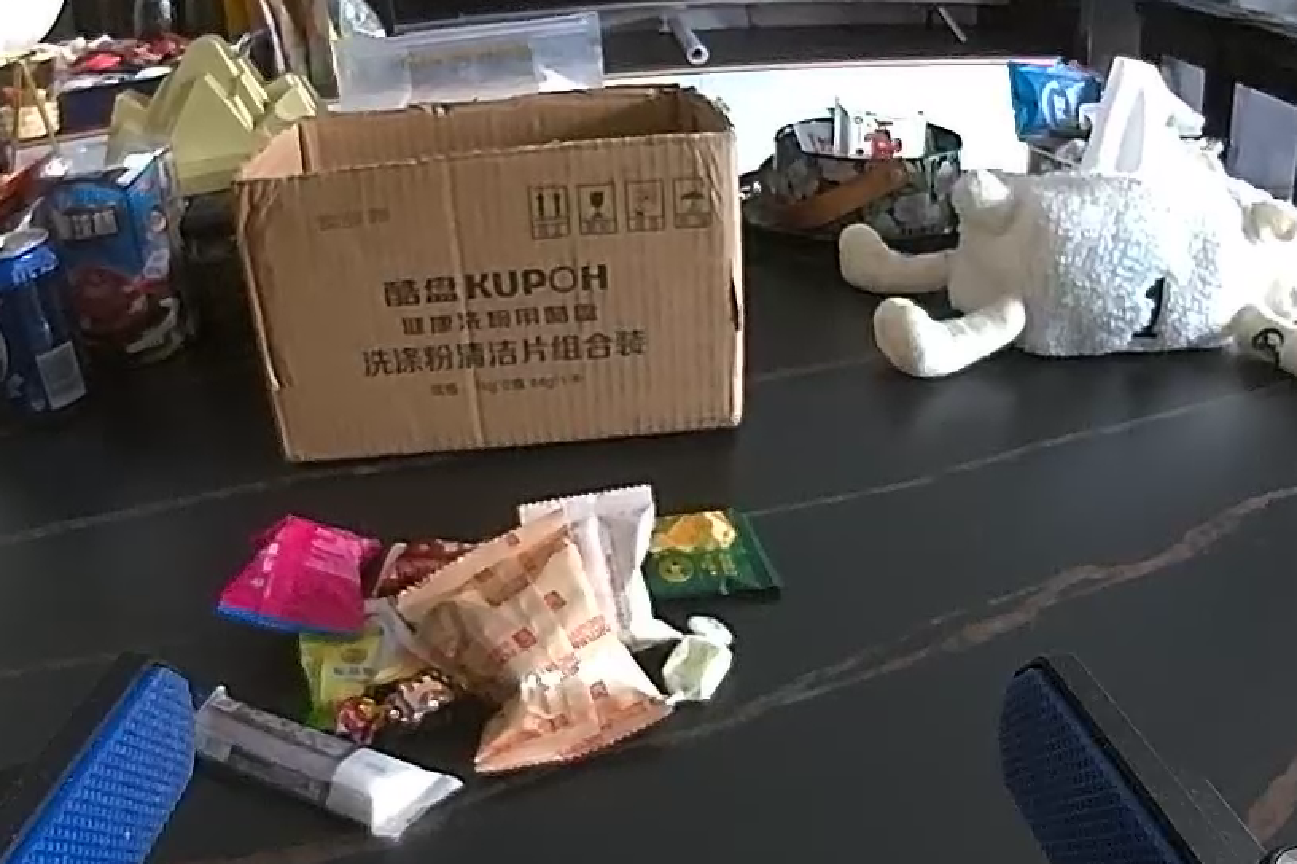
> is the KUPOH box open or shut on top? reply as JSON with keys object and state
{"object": "KUPOH box", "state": "open"}
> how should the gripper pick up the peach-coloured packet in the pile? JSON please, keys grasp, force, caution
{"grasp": "pinch across the middle or by a crimped end", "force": "light", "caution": "squeezing hard could burst the packet or crush what's inside, and it overlaps other wrappers"}
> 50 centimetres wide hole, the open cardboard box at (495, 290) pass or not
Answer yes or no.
Yes
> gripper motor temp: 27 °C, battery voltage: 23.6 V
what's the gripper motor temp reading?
27 °C
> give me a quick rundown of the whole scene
A dark, veined tabletop with a small pile of wrapped snacks and sweets in front of a cardboard box. A fluffy white animal-shaped tissue holder sits on the right, with a drink can and assorted clutter on the left and at the back. Two blue-padded gripper fingers show at the bottom corners.
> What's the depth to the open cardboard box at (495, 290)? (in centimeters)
44.8
